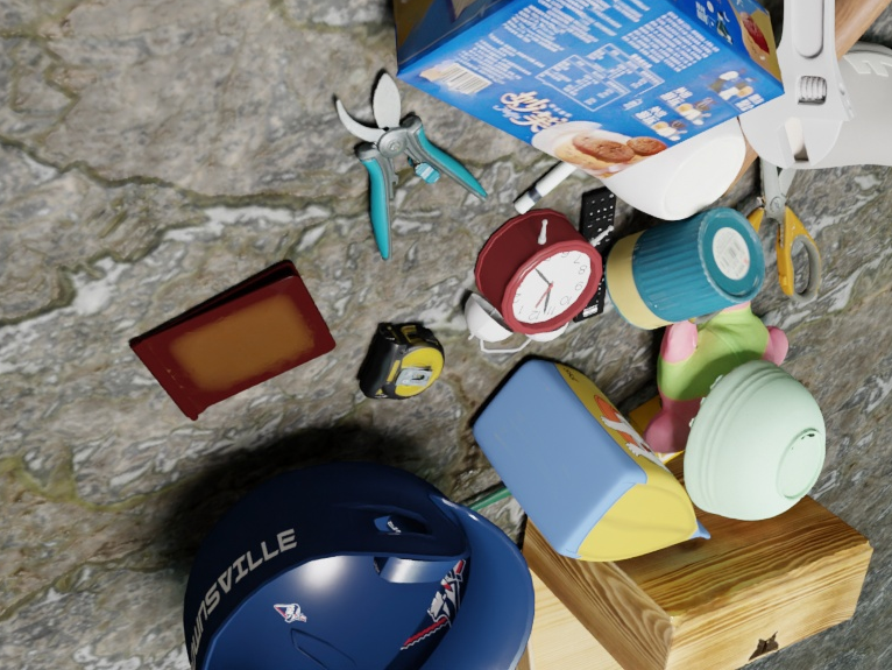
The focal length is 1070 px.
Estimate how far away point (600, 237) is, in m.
0.893
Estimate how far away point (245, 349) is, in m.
0.731
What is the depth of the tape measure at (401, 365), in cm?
83.1
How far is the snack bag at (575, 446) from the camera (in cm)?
97.1
